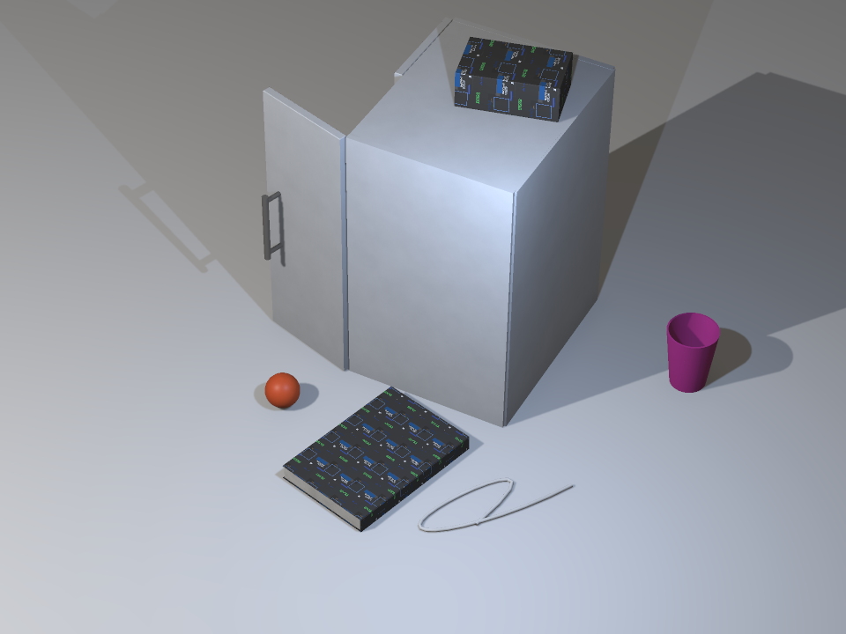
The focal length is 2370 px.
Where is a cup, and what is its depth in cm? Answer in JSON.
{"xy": [691, 350], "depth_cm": 374.9}
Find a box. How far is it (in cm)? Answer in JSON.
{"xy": [513, 79], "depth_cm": 354.7}
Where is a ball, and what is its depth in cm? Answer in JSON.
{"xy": [282, 390], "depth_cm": 375.4}
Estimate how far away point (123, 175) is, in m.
4.232
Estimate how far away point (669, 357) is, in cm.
380.1
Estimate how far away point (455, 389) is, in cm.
376.3
